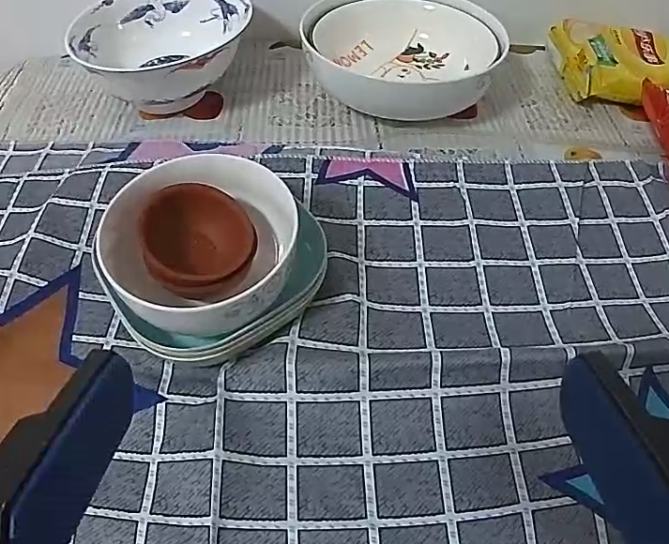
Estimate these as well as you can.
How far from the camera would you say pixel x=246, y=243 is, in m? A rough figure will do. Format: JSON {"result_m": 0.35}
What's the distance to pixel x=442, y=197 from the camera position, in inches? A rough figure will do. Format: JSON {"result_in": 18}
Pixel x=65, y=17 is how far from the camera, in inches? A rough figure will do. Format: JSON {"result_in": 22}
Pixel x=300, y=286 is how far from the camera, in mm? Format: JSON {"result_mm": 350}
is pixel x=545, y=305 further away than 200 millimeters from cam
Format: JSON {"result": true}
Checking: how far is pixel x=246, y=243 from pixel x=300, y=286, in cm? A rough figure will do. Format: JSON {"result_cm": 4}
